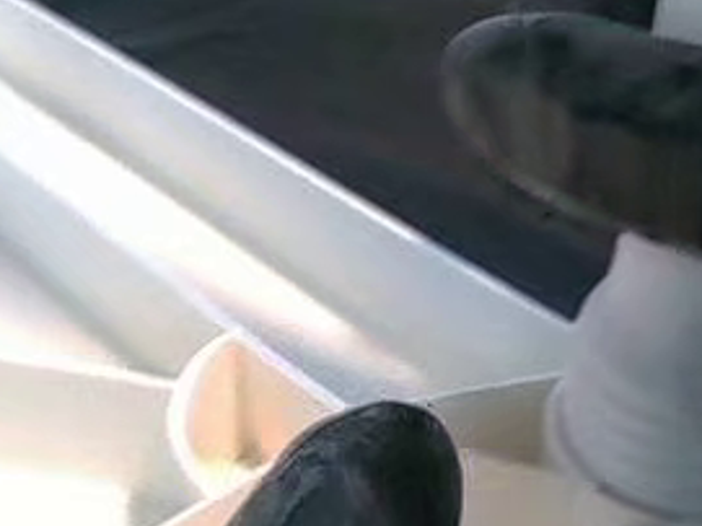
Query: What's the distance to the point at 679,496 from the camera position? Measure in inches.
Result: 6.4
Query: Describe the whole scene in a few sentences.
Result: A pale, smooth object with raised walls and a curved, rounded section fills much of the view. Two dark, rounded tips, probably the gripper's, reach in from the bottom and the right, and the right one has a pale ridged part beneath it. The background at the top is dark.
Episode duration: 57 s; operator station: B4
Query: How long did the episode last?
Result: The episode lasted 57 s.
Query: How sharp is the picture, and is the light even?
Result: The picture is soft and blurry, and the light is uneven, with very bright patches toward the left.
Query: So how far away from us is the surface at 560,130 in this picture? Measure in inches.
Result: 5.6
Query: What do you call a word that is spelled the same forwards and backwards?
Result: It is called a palindrome.
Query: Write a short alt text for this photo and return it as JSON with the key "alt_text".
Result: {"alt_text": "Close-up of a pale molded object with raised walls, with dark rounded gripper tips in view"}
